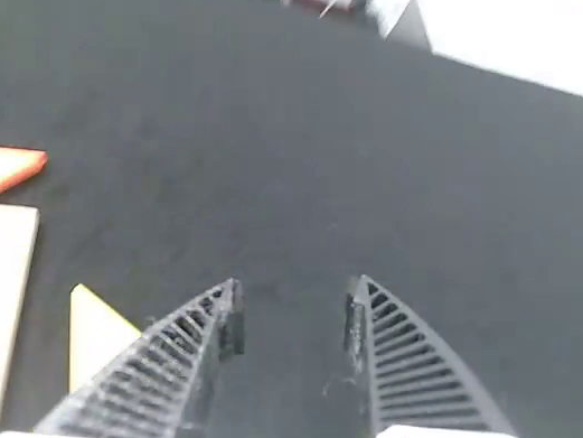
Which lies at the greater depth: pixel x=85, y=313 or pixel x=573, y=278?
The more distant is pixel x=573, y=278.
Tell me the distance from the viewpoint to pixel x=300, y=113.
Depth: 15.0 inches.
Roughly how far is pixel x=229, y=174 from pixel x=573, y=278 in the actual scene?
Roughly 10.5 inches.
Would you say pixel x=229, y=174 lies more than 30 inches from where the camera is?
No.
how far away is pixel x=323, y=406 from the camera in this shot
I'd say 10.8 inches.
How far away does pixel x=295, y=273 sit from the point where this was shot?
Estimated at 12.1 inches.
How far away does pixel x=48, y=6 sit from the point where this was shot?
The camera is 14.1 inches from pixel x=48, y=6.
